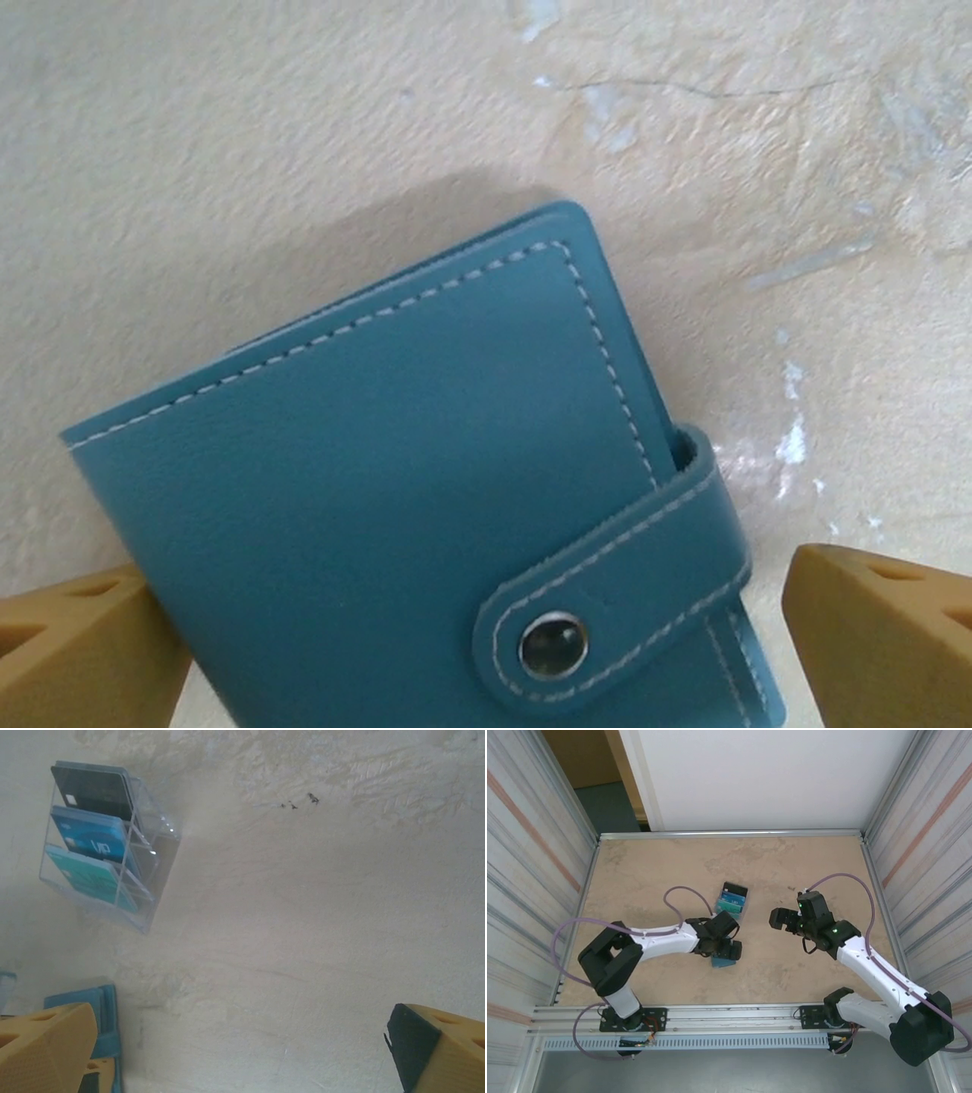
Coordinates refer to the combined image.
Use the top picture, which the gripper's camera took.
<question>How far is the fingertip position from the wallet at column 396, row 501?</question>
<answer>around 0.028 metres</answer>
